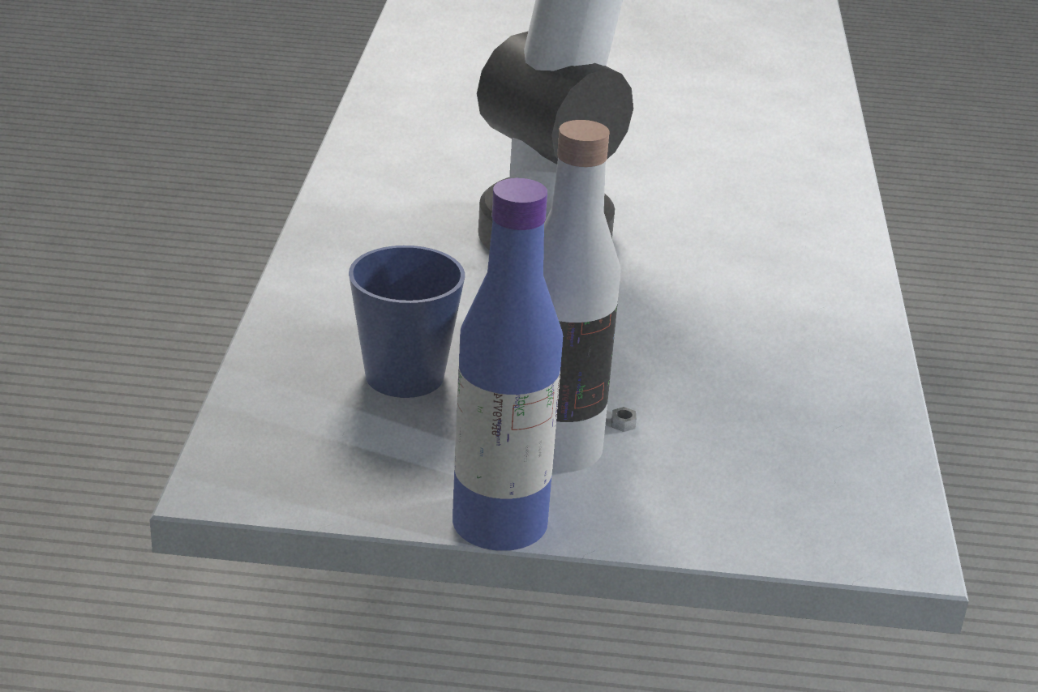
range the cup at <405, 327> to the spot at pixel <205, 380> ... 1.29 m
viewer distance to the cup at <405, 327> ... 1.10 m
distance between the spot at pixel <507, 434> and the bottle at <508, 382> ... 0.04 m
